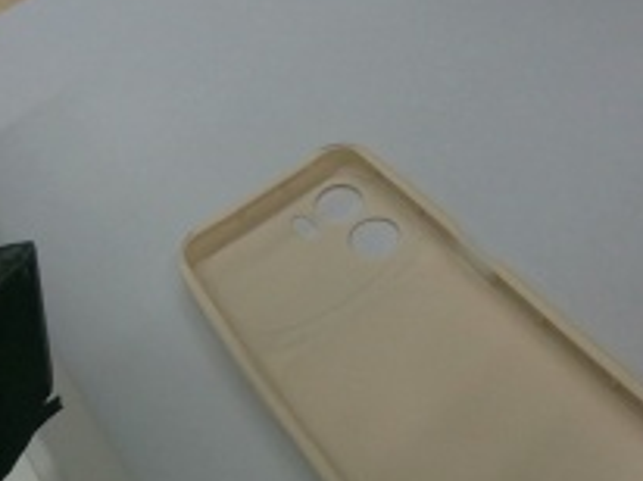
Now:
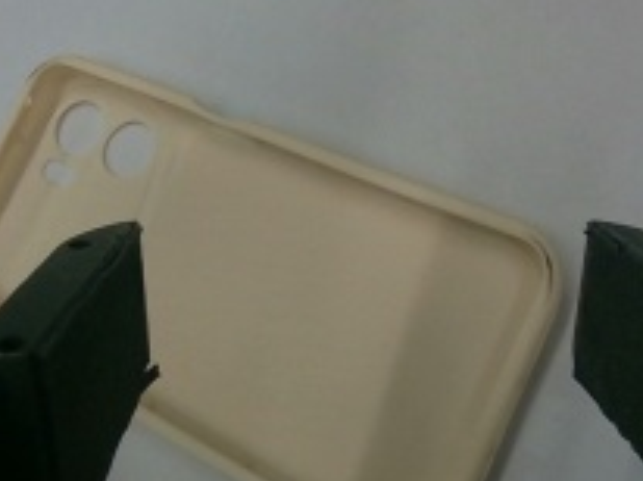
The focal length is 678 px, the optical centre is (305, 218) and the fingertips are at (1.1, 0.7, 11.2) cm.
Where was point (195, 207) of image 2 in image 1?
[413, 309]
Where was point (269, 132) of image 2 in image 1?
[510, 280]
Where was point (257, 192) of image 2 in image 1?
[475, 321]
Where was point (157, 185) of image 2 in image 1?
[387, 278]
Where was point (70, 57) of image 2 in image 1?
[363, 150]
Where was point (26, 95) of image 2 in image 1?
[311, 161]
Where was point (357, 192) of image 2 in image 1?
[566, 358]
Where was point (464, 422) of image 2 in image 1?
out of view
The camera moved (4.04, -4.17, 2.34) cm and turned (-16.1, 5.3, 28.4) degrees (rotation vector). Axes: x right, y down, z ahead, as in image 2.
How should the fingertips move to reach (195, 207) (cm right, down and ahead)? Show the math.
Match in image 1: (413, 309)
Lens distortion: small
Corrected for the turn = (413, 309) rotated by (16.1, -5.3, -28.4) degrees = (336, 78)
Shift in x = 336 − 195 = 141 px
Pixels from centre = 336 − 305 = 31 px
Depth = (focal length × move right − pixels from centre × move ahead) ÷ shift = (678 × 4.04 − 31 × 2.34) ÷ 141 = (2739.12 − 72.54) ÷ 141 = 2666.58 ÷ 141 = 18.9 cm
Right of the camera = (x − centre x) × depth ÷ focal length = (195 − 305) × 18.9 ÷ 678 = -3.1 cm
Down from the camera = (y − centre y) × depth ÷ focal length = (207 − 218) × 18.9 ÷ 678 = -0.3 cm
Offset = (right, down, depth) − fingertips = (-3.1, -0.3, 18.9) − (1.1, 0.7, 11.2) = (-4.2, -1.0, 7.7) cm
Would closing now pinch that exact spot? no
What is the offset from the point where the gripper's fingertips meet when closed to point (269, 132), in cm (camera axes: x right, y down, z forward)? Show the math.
Match in image 1: (510, 280)
Lens distortion: small
Corrected for the turn = (510, 280) rotated by (16.1, -5.3, -28.4) degrees = (409, 4)
Shift in x = 409 − 269 = 140 px
Pixels from centre = 409 − 305 = 104 px
Depth = (focal length × move right − pixels from centre × move ahead) ÷ shift = (678 × 4.04 − 104 × 2.34) ÷ 140 = (2739.12 − 243.36) ÷ 140 = 2495.76 ÷ 140 = 17.8 cm
Right of the camera = (x − centre x) × depth ÷ focal length = (269 − 305) × 17.8 ÷ 678 = -0.9 cm
Down from the camera = (y − centre y) × depth ÷ focal length = (132 − 218) × 17.8 ÷ 678 = -2.3 cm
Offset = (right, down, depth) − fingertips = (-0.9, -2.3, 17.8) − (1.1, 0.7, 11.2) = (-2.0, -3.0, 6.6) cm
Would closing now pinch that exact spot? no
